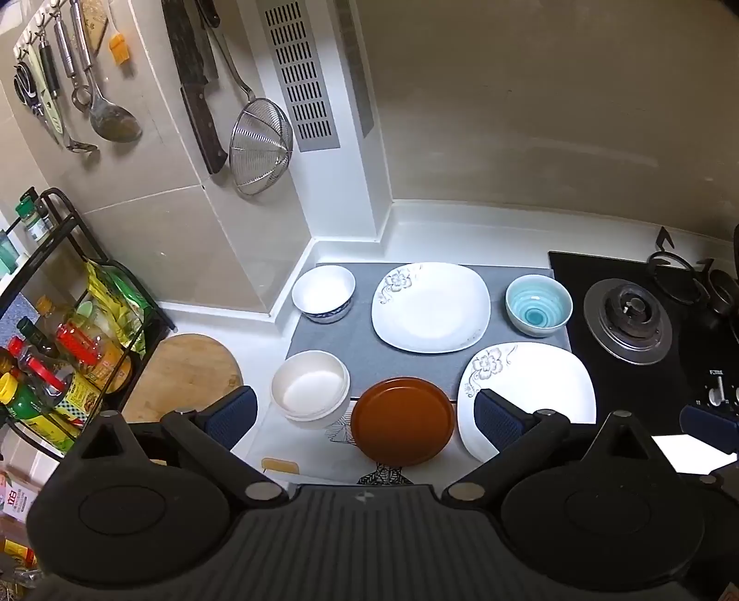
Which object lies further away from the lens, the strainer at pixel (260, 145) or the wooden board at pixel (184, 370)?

The wooden board

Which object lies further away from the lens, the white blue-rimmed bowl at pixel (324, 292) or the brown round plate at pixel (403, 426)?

The white blue-rimmed bowl

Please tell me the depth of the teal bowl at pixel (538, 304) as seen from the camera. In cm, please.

About 56.9 centimeters

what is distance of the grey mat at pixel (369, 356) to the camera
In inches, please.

About 22.9 inches

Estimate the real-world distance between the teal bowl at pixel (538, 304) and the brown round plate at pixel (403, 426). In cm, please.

About 32.4 centimeters

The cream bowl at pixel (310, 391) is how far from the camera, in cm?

About 53.7 centimeters

